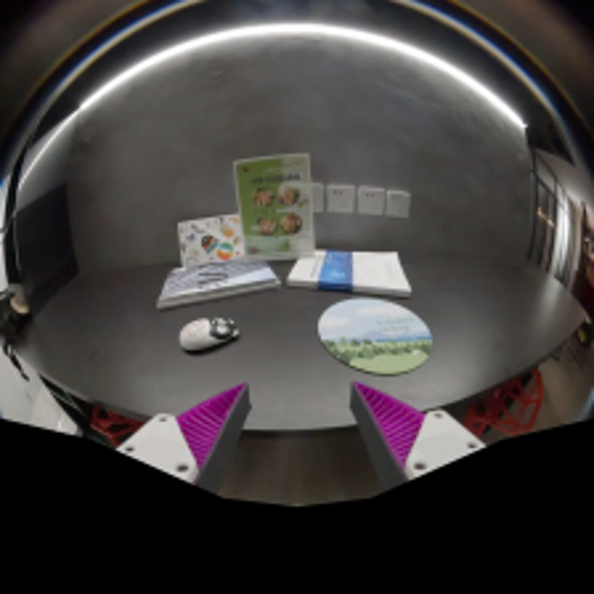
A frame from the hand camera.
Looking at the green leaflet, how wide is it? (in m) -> About 0.206 metres
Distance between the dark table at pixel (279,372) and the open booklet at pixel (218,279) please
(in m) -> About 0.348 metres
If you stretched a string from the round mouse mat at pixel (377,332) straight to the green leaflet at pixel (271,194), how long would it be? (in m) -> About 0.463 metres
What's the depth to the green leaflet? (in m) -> About 0.607 metres
